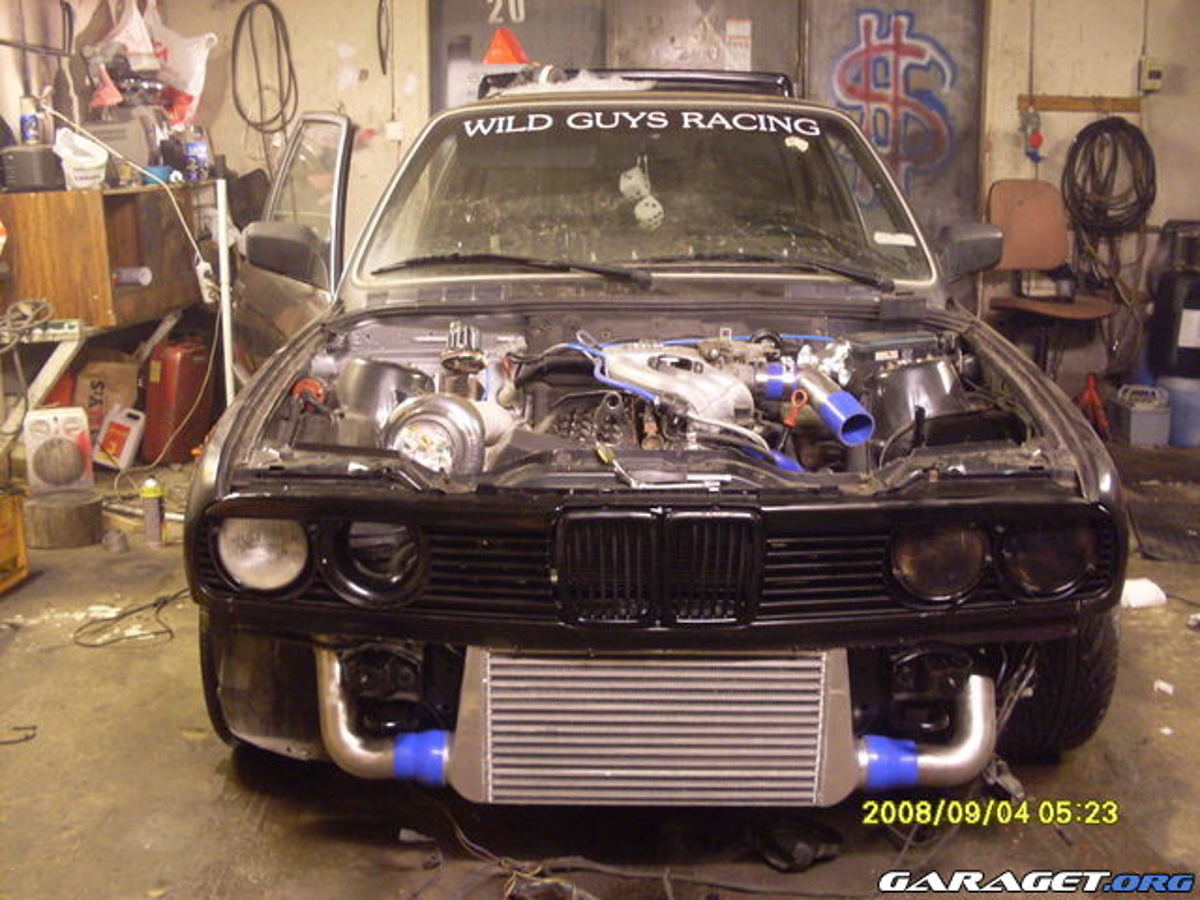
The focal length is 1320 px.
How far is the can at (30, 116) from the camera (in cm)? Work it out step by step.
Endpoints: (29, 95), (31, 144)
Physical span ≈ 19.5 cm
Span in the image = √((31 - 29)² + (144 - 95)²) = 49 px
Depth = focal length × physical span / span in the image = 1320 × 19.5 / 49 = 525.3 cm
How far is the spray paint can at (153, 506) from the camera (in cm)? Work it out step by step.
Endpoints: (150, 477), (155, 544)
Physical span ≈ 21.2 cm
Span in the image = √((155 - 150)² + (544 - 477)²) = 67 px
Depth = focal length × physical span / span in the image = 1320 × 21.2 / 67 = 417.7 cm
